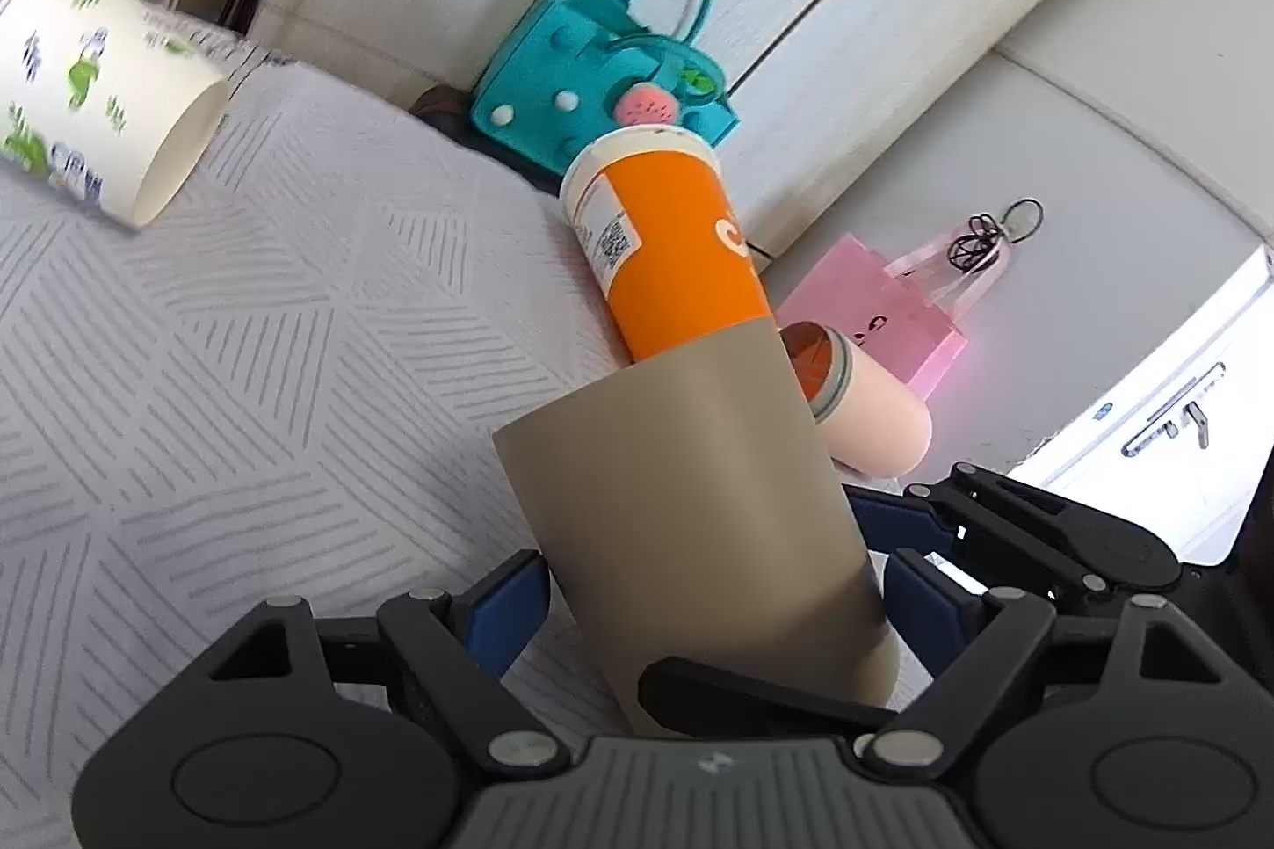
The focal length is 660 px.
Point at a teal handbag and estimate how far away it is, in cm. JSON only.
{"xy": [549, 95], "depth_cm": 69.6}
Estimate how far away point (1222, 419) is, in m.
0.844
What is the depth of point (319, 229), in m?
0.196
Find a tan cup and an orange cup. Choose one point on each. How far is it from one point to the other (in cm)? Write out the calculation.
Tan cup: pixel (681, 495), depth ≈ 12.2 cm
Orange cup: pixel (647, 206), depth ≈ 28.0 cm
Gap across the image ≈ 10.7 cm
Depth gap = 28.0 - 12.2 = 15.8 cm
Total distance = sqrt(gap across the image^2 + depth gap^2) = sqrt(10.7^2 + 15.8^2) = 19.1 cm
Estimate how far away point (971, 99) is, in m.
1.085
